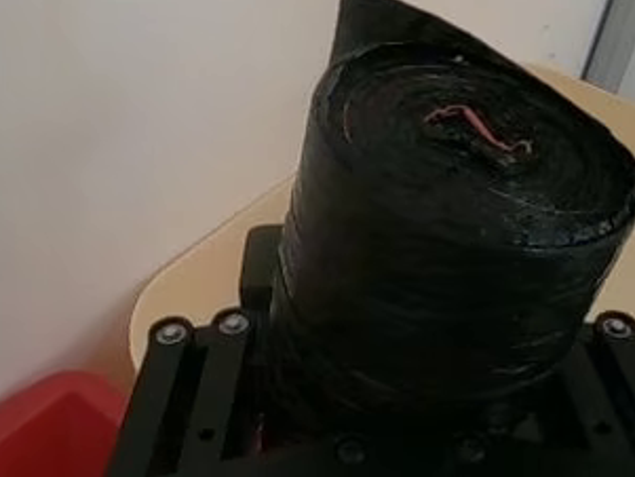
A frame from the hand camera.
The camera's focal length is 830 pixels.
(1) Farther one, the garbage bag @ x=446, y=222 or the spot at pixel x=283, y=136?
Solution: The spot at pixel x=283, y=136
(2) Farther one, the spot at pixel x=220, y=345 or the spot at pixel x=416, y=163?
Solution: The spot at pixel x=220, y=345
(3) Farther one, the spot at pixel x=157, y=275 or the spot at pixel x=186, y=9?
Solution: The spot at pixel x=157, y=275
(4) Farther one, the spot at pixel x=136, y=178 or the spot at pixel x=477, y=319?
Solution: The spot at pixel x=136, y=178
(5) how far is it the garbage bag @ x=446, y=222 to the spot at pixel x=416, y=163
Measure in centimeters.
Solution: Approximately 1.1 centimetres
(6) Find the distance between the spot at pixel x=157, y=275 and the spot at pixel x=283, y=136. Measure in centimeters.
Solution: Approximately 8.5 centimetres
(7) What's the distance between the spot at pixel x=136, y=178 and the spot at pixel x=477, y=319? Measure in centimeters.
Solution: Approximately 21.2 centimetres
